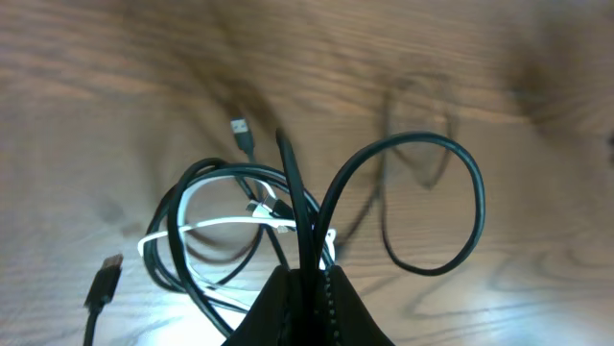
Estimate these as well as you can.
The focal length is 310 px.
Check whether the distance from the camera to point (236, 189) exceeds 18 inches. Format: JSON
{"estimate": false}
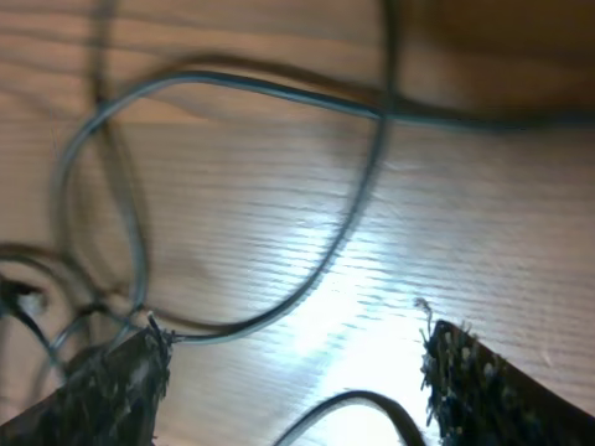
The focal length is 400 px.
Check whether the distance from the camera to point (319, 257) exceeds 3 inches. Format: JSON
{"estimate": true}
